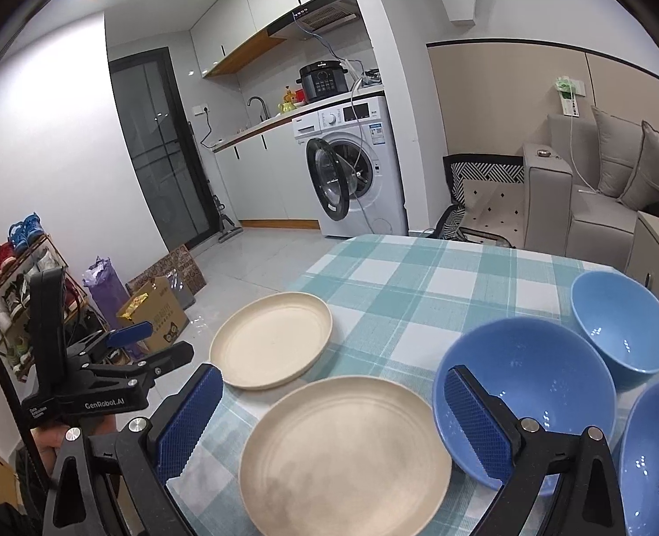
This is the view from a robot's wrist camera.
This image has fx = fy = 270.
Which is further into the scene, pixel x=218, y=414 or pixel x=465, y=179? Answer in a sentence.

That's pixel x=465, y=179.

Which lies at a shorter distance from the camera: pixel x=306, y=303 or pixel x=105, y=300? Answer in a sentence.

It's pixel x=306, y=303.

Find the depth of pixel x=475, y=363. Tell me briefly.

Estimated at 20.9 centimeters.

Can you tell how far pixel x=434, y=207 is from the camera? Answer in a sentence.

It's about 143.9 centimeters away.

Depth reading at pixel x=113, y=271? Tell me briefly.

111.9 centimeters or so.

